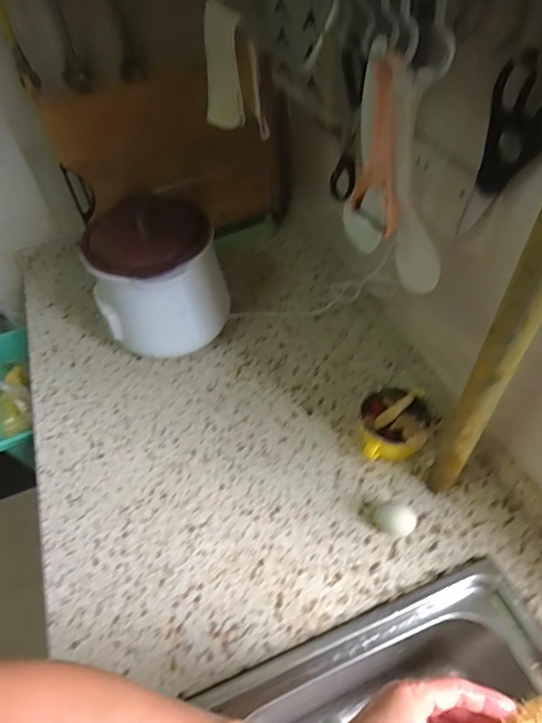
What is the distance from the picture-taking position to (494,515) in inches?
23.50

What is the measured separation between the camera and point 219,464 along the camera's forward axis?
67.8 centimetres

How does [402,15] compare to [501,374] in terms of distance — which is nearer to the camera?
[402,15]

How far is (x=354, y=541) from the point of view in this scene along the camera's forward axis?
1.939ft

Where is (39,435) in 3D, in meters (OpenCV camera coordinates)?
(-0.361, 0.115, 0.742)

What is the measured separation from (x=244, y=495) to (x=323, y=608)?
171mm

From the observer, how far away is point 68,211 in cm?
94.5

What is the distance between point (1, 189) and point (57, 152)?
0.559ft

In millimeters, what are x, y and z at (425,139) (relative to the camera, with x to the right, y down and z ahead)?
(174, -250, 537)

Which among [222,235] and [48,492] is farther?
[222,235]

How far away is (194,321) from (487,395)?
18.35 inches

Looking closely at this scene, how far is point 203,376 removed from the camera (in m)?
0.79

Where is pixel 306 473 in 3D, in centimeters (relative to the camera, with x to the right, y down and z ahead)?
(4.9, 15.5, 65.9)

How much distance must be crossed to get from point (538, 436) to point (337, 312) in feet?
1.30

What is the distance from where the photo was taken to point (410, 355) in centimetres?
74.1

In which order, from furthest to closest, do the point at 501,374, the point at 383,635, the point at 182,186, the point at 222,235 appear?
the point at 222,235
the point at 182,186
the point at 383,635
the point at 501,374

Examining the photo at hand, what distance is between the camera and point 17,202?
0.94 metres

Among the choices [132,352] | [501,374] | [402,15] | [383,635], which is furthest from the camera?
[132,352]

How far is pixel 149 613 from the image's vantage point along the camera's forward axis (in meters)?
0.55

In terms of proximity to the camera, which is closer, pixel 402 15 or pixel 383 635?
pixel 402 15

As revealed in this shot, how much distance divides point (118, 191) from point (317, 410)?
1.721ft

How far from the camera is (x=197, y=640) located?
1.746 ft

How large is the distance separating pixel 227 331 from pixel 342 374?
0.739 ft
